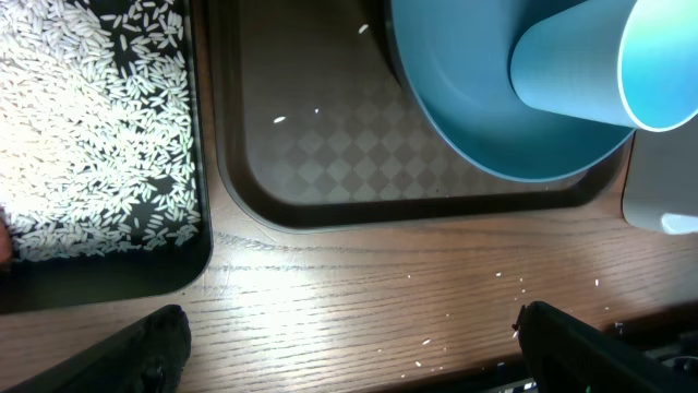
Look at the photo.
- A bar sliding in from the left side of the image would reach which one last, the cup located at (604, 60) or the rice located at (95, 119)?
- the cup
- If the image were rotated a full 360 degrees, which side would the cup located at (604, 60) be on, right or left?
- right
